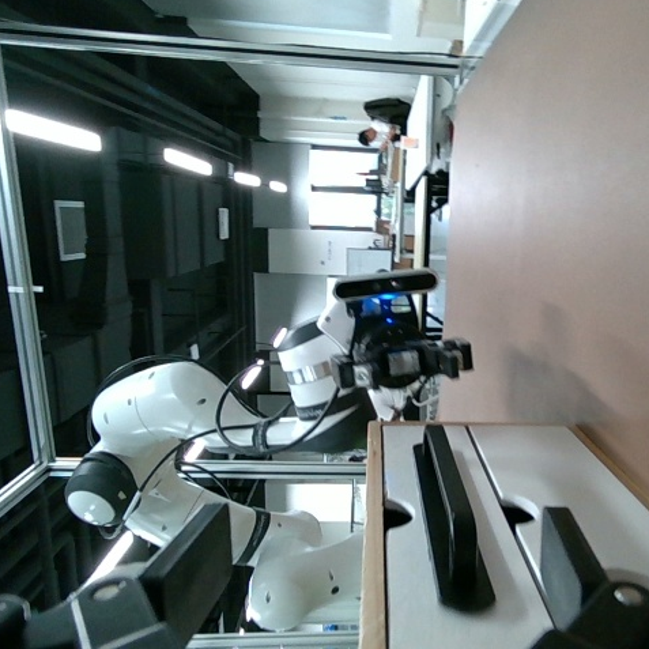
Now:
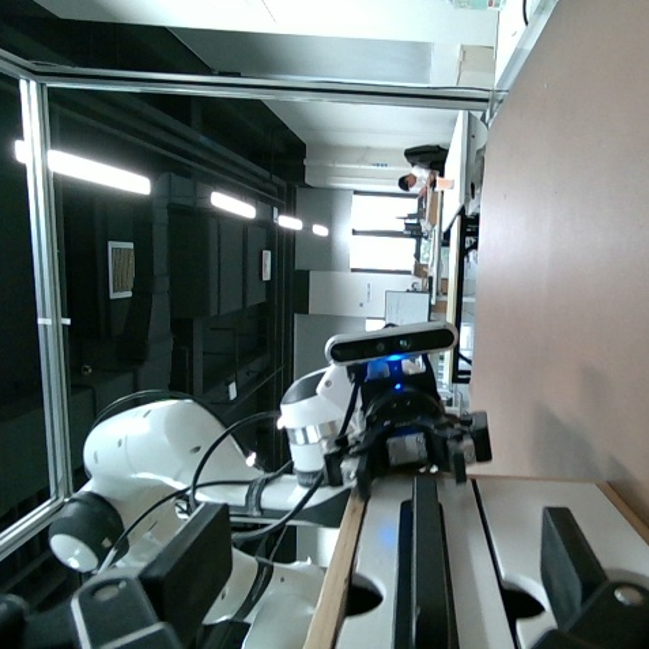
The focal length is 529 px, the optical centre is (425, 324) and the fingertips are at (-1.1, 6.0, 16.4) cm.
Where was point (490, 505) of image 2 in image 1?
[483, 445]
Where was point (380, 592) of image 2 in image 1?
[408, 511]
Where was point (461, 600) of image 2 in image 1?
[473, 512]
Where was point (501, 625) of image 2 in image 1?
[505, 529]
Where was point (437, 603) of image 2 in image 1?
[465, 508]
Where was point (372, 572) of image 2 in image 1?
[398, 497]
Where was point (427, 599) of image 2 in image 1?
[457, 508]
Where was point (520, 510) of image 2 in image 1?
[507, 447]
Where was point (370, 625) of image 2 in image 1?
[408, 533]
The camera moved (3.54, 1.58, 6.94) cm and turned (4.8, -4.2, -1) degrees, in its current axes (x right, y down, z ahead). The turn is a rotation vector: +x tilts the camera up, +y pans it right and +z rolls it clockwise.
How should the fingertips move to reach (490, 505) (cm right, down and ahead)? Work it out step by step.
In image 1: (483, 445)
Lens distortion: small
Corrected for the turn = (483, 445) rotated by (-4.8, 4.2, 1) degrees = (522, 496)
Shift in x = 522 − 490 = 32 px
Pixels from centre = 522 − 425 = 97 px
Depth = (focal length × move right − pixels from centre × move ahead) / shift = (529 × 3.54 − 97 × 6.94) / 32 = (1872.66 − 673.18) / 32 = 1199.48 / 32 = 37.5 cm
Right of the camera = (x − centre x) × depth / focal length = (490 − 425) × 37.5 / 529 = 4.6 cm
Down from the camera = (y − centre y) × depth / focal length = (505 − 324) × 37.5 / 529 = 12.8 cm
From the fingertips = (right, down, depth) − fingertips = (4.6, 12.8, 37.5) − (-1.1, 6.0, 16.4) = (5.7, 6.8, 21.1) cm
Between the fingers? no
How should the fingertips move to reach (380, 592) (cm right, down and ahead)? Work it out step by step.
In image 1: (408, 511)
Lens distortion: small
Corrected for the turn = (408, 511) rotated by (-4.8, 4.2, 1) degrees = (443, 563)
Shift in x = 443 − 380 = 63 px
Pixels from centre = 443 − 425 = 18 px
Depth = (focal length × move right − pixels from centre × move ahead) / shift = (529 × 3.54 − 18 × 6.94) / 63 = (1872.66 − 124.92) / 63 = 1747.74 / 63 = 27.7 cm
Right of the camera = (x − centre x) × depth / focal length = (380 − 425) × 27.7 / 529 = -2.4 cm
Down from the camera = (y − centre y) × depth / focal length = (592 − 324) × 27.7 / 529 = 14.0 cm
From the fingertips = (right, down, depth) − fingertips = (-2.4, 14.0, 27.7) − (-1.1, 6.0, 16.4) = (-1.3, 8.0, 11.3) cm
Between the fingers? no
